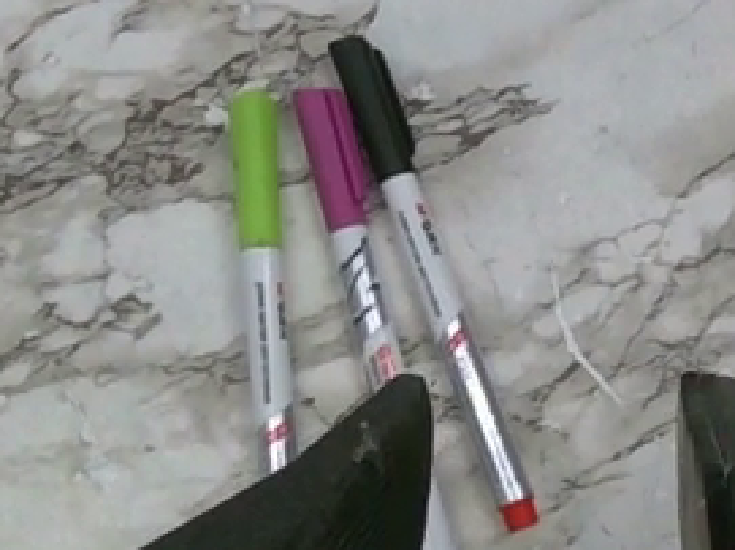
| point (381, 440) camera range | 4.6 inches |
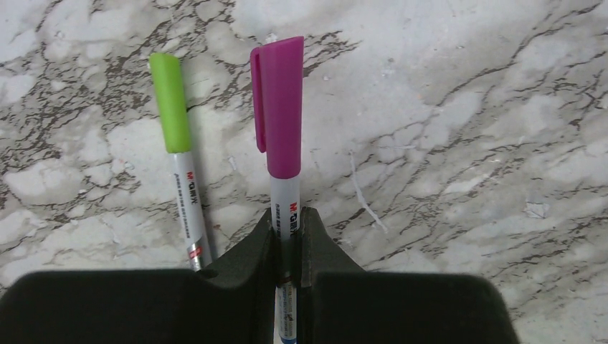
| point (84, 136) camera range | 5.9 inches |
